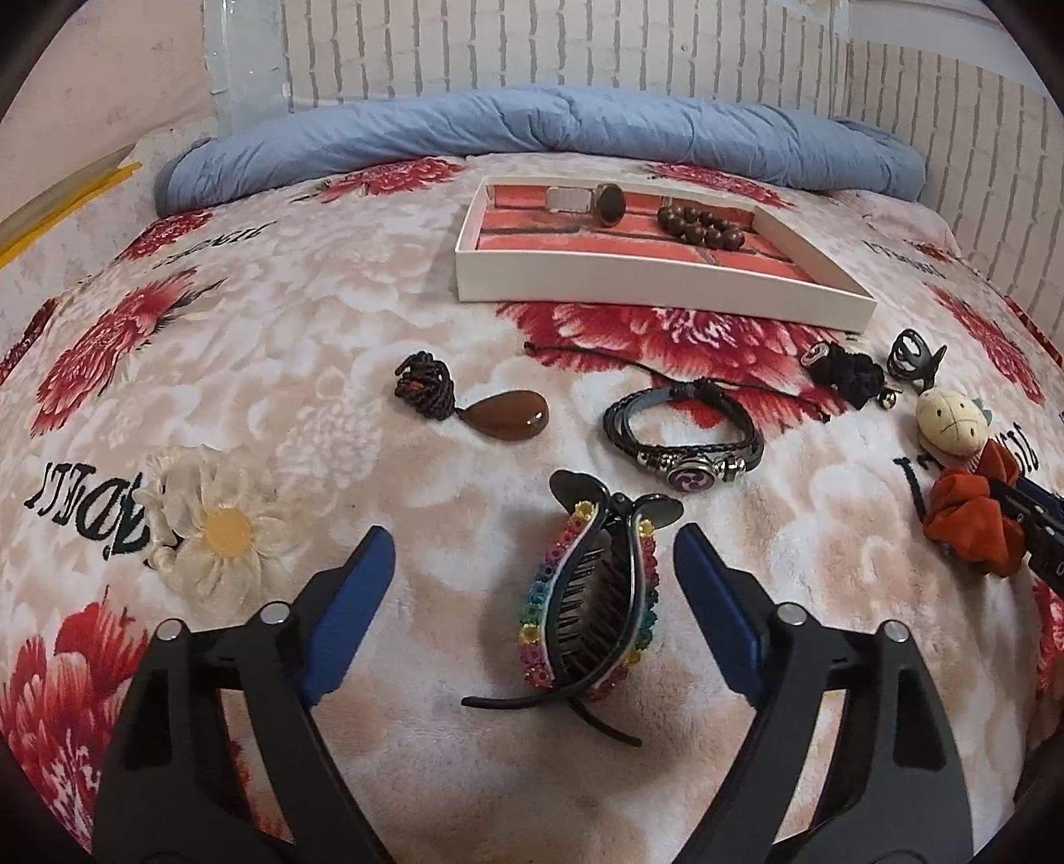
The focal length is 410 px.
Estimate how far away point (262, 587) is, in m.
0.120
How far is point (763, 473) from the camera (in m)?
0.163
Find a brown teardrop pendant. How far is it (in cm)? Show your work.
Pixel: (515, 415)
Edge pixels: (457, 415), (548, 415)
Size in pixels = 548 − 457 = 91 px
Physical size ≈ 4.2 cm
Depth = focal length × physical size ÷ size in pixels = 410 × 4.2 ÷ 91 = 18.9 cm
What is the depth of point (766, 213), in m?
0.381
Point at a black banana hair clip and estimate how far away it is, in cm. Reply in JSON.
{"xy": [589, 616], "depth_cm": 10.6}
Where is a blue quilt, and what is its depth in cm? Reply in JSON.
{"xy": [759, 142], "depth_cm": 63.2}
